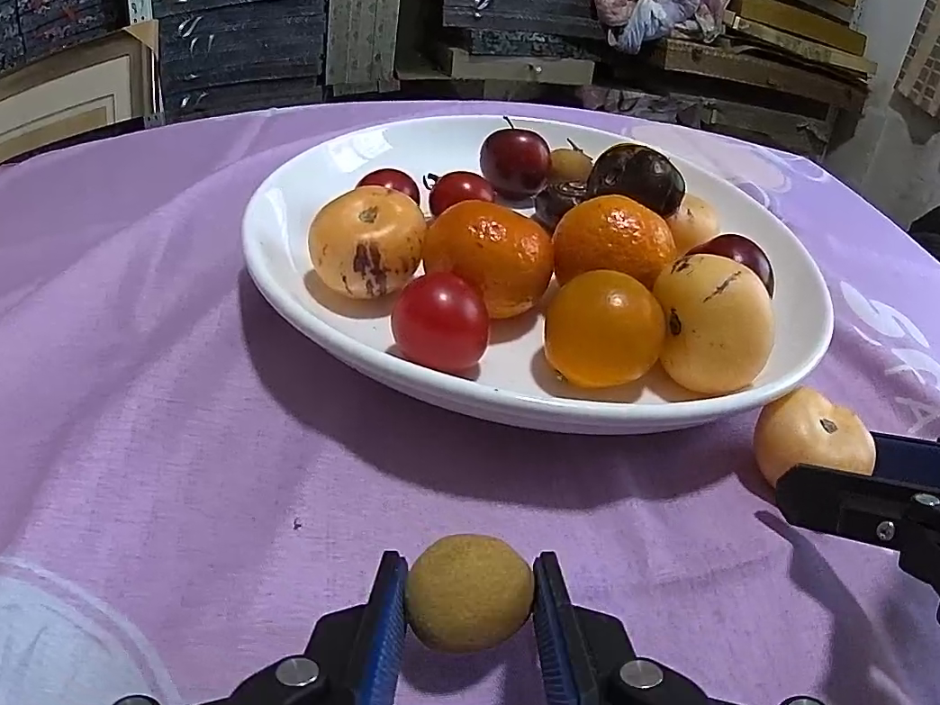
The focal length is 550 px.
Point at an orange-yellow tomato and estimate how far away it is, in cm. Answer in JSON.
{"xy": [605, 320], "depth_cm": 16.2}
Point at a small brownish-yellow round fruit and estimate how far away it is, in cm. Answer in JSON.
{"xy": [470, 588], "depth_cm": 10.8}
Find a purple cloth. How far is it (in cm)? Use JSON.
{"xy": [60, 474], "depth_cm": 14.7}
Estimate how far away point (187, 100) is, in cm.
100.1
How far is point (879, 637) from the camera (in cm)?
13.1
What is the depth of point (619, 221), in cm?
18.1
